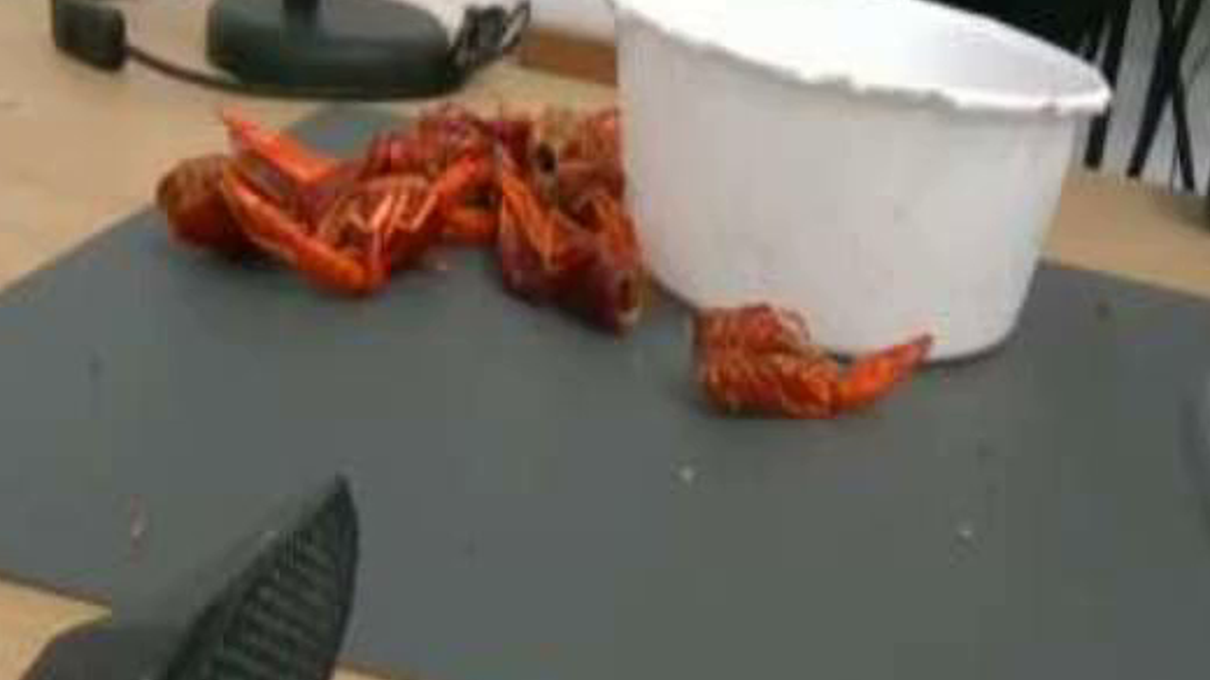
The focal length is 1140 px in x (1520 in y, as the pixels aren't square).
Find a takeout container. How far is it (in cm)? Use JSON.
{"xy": [845, 150], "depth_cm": 41.7}
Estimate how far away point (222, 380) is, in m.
0.366
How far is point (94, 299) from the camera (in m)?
0.398
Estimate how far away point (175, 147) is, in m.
0.542
